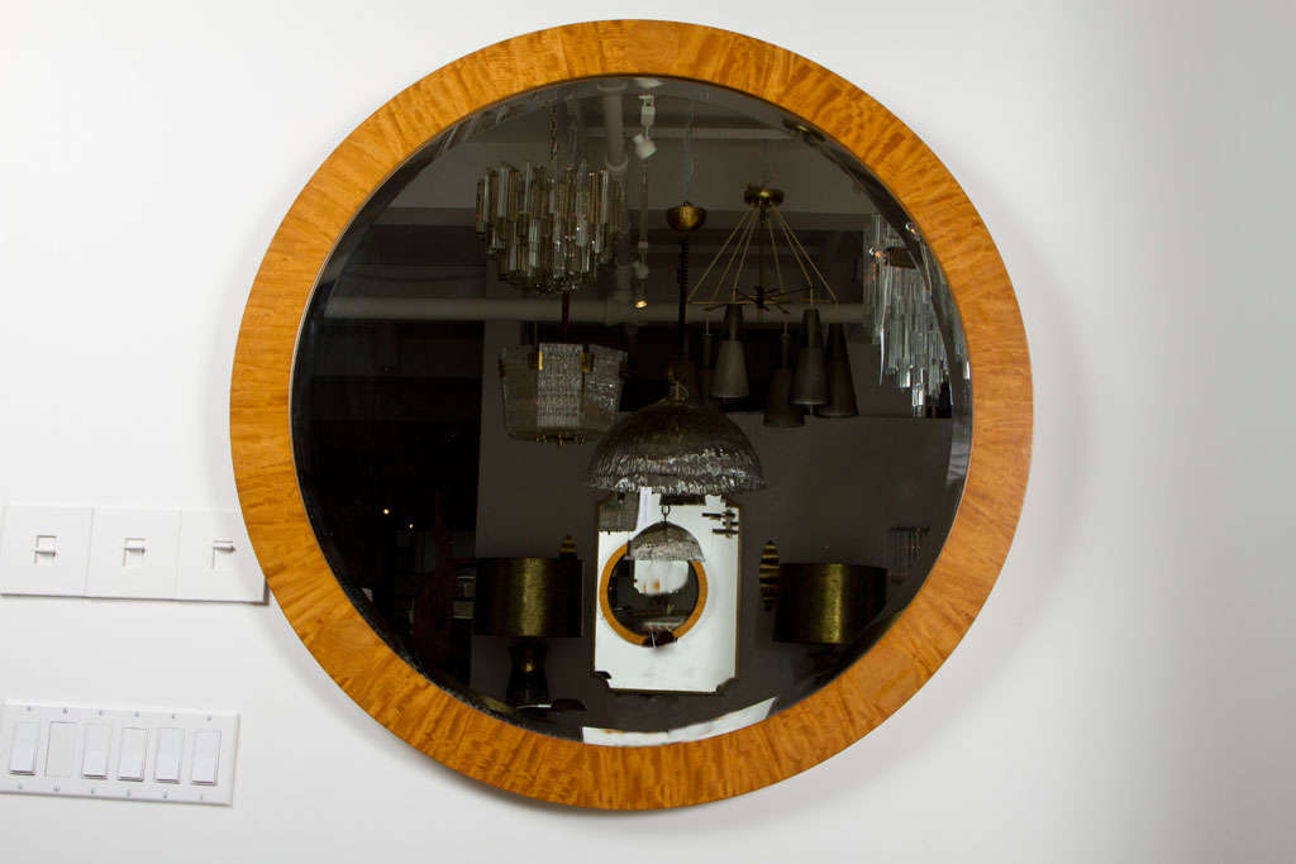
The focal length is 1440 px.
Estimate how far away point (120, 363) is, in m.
1.811
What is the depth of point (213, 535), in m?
1.782
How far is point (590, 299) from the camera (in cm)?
172.7
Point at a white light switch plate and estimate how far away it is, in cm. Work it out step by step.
Pixel: (133, 553)
Edge pixels: (86, 586), (179, 524)
Span in pixels = √((179 − 86)² + (586 − 524)²) = 112 px
Physical span ≈ 13.9 cm
Distance from the camera = focal length × physical span / span in pixels = 1440 × 13.9 / 112 = 178.7 cm
